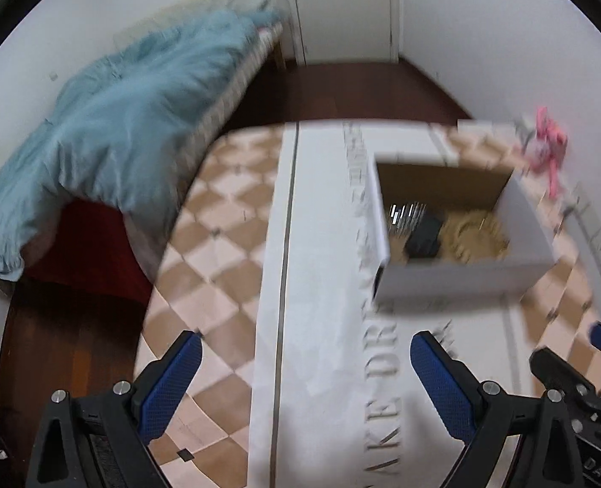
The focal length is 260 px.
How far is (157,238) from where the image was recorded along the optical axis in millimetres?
370

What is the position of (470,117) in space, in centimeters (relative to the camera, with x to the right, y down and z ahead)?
(93.2, -71.8, 109.2)

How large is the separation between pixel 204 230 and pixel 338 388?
23.1 cm

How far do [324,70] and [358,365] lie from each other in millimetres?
2221

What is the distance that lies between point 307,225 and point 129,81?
1.474ft

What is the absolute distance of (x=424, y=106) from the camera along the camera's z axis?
1.31 metres

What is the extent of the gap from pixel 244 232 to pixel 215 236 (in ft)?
0.12

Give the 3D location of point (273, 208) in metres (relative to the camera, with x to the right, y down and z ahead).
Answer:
(-0.033, -0.042, 0.308)

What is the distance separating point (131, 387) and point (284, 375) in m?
0.16

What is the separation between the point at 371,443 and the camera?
0.510 feet

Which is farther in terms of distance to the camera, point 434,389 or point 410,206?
point 410,206

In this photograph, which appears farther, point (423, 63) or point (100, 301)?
point (423, 63)

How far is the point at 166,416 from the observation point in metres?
0.07

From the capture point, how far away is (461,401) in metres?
0.06

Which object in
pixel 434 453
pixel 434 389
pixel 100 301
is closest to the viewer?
pixel 434 389

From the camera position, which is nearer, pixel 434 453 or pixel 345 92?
pixel 434 453

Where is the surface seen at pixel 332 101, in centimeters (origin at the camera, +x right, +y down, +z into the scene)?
(19.2, -86.7, 140.1)

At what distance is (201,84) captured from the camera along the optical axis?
1.495 ft

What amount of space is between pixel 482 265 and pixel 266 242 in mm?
212

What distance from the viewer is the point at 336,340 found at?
21.1 cm

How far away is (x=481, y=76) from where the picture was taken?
853 mm

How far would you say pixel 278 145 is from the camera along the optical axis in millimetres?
386

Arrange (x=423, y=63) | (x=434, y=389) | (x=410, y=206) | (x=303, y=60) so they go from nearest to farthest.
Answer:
(x=434, y=389), (x=410, y=206), (x=423, y=63), (x=303, y=60)
